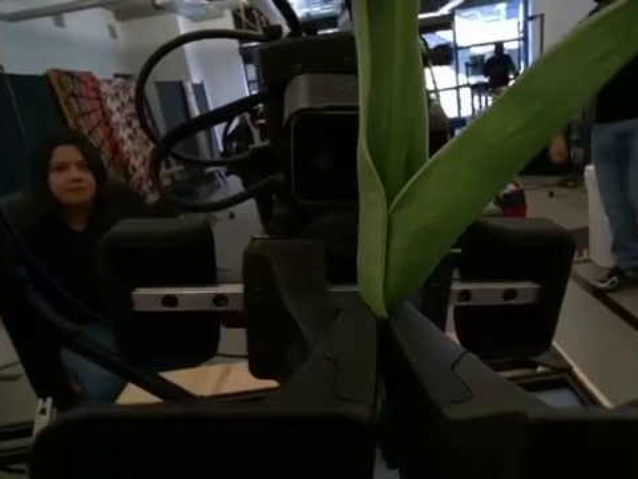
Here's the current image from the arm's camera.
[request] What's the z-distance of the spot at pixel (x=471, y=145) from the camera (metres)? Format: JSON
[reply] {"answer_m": 0.090}
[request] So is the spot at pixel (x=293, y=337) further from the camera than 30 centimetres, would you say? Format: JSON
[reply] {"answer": false}
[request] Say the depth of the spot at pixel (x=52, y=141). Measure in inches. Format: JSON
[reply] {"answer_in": 50.8}
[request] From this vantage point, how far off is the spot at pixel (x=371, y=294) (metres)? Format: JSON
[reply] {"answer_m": 0.099}
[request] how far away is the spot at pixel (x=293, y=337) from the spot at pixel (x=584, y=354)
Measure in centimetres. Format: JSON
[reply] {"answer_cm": 216.5}
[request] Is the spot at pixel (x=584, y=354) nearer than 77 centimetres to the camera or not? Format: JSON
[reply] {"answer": false}
